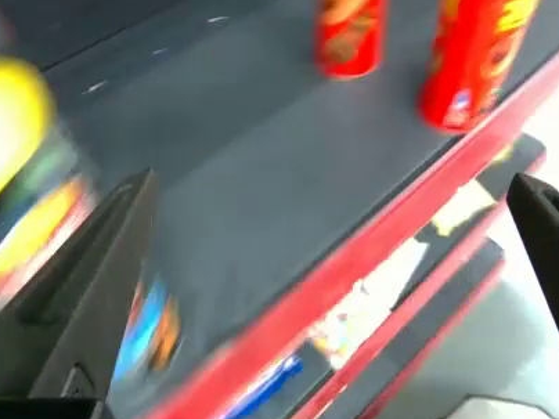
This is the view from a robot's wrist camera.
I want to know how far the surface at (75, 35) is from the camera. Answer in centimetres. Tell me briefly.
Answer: Estimated at 44 cm.
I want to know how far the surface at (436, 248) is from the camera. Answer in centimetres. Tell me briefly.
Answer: Estimated at 81 cm.
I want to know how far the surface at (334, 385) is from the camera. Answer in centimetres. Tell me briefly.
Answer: Estimated at 70 cm.
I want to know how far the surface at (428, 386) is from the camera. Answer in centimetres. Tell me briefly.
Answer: Estimated at 106 cm.
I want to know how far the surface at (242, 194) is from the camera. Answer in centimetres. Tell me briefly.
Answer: Estimated at 39 cm.
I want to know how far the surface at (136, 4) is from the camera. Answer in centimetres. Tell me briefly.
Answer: Estimated at 46 cm.
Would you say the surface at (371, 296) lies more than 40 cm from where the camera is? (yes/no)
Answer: Yes.
